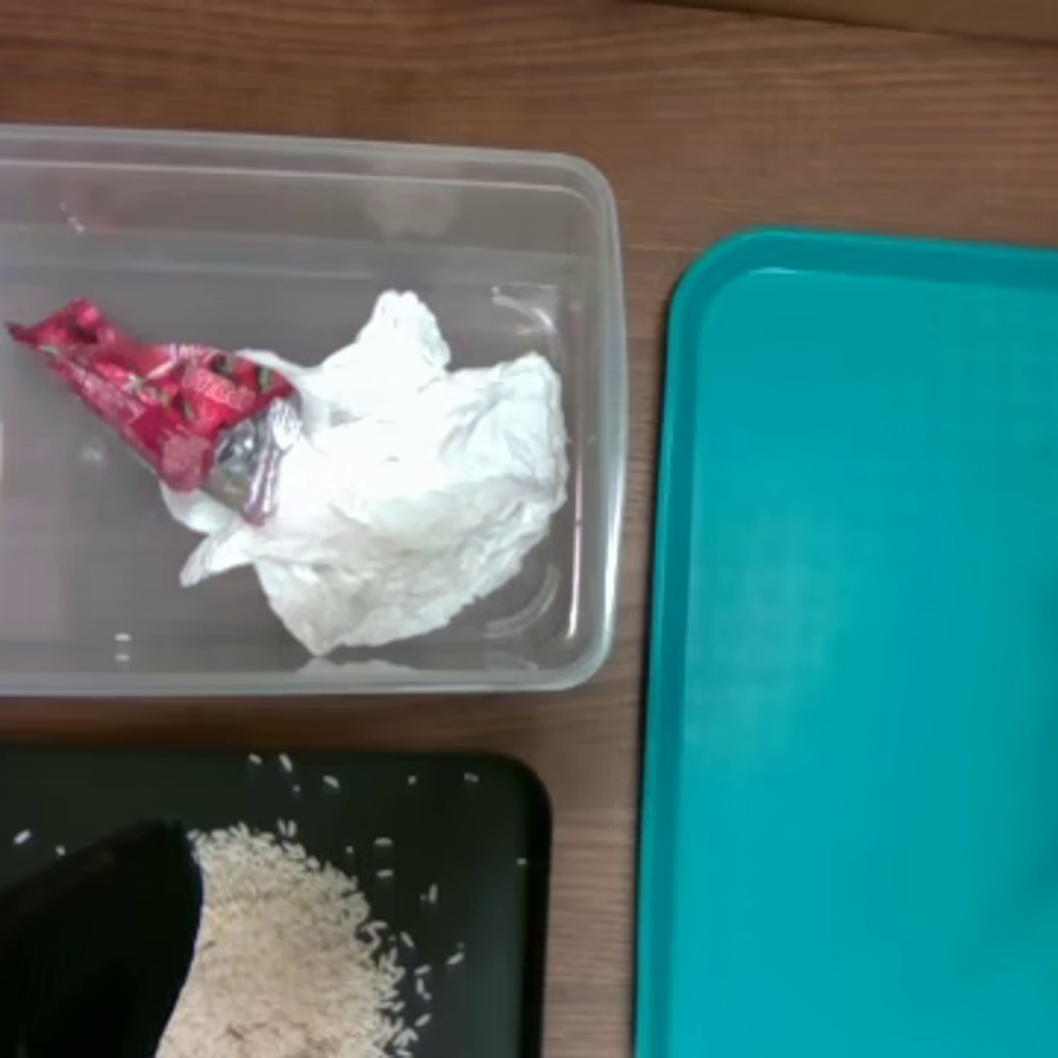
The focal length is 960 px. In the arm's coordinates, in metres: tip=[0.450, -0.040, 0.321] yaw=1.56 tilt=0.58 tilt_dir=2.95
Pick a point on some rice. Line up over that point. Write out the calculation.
Rice: pixel (292, 985)
Where the gripper would land: (567, 693)
Offset right in the picture ≈ -0.110 m
Offset up in the picture ≈ -0.119 m
Picture right, in the arm's axes = (cos(yaw), sin(yaw)) = (cos(1.56), sin(1.56)) = (0.011, 1.000)
Picture up, in the arm's axes = (-sin(yaw), cos(yaw)) = (-1.000, 0.011)
Move = offset right * picture right + offset up * picture up = -0.110 * (0.011, 1.000) + (-0.119) * (-1.000, 0.011) = (0.118, -0.111) m
Target = tip + move = (0.450, -0.040) + (0.118, -0.111) = (0.568, -0.151) m
Length of the move = sqrt(0.118^2 + (-0.111)^2) = 0.162 m
Already lined up (within 0.02 m)? 0.162 >= 0.02, so no
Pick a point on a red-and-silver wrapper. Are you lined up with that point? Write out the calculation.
Red-and-silver wrapper: pixel (189, 401)
Where the gripper would land: (567, 693)
Offset right in the picture ≈ -0.145 m
Offset up in the picture ≈ 0.110 m
Picture right, in the arm's axes = (cos(yaw), sin(yaw)) = (cos(1.56), sin(1.56)) = (0.011, 1.000)
Picture up, in the arm's axes = (-sin(yaw), cos(yaw)) = (-1.000, 0.011)
Move = offset right * picture right + offset up * picture up = -0.145 * (0.011, 1.000) + 0.110 * (-1.000, 0.011) = (-0.112, -0.144) m
Target = tip + move = (0.450, -0.040) + (-0.112, -0.144) = (0.338, -0.184) m
Length of the move = sqrt((-0.112)^2 + (-0.144)^2) = 0.182 m
Lined up (within 0.02 m)? 0.182 >= 0.02, so no
